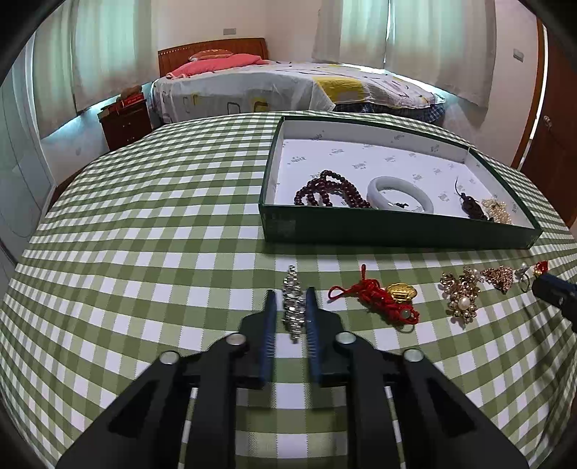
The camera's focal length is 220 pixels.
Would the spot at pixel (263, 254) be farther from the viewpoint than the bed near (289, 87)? Nope
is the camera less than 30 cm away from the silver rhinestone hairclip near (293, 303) Yep
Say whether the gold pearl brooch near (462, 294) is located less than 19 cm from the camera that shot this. Yep
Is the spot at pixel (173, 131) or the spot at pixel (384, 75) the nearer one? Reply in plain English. The spot at pixel (173, 131), it seems.
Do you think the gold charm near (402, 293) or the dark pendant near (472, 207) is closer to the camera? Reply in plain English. The gold charm is nearer the lens.
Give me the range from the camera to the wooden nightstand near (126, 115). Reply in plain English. About 127.4 cm from the camera.
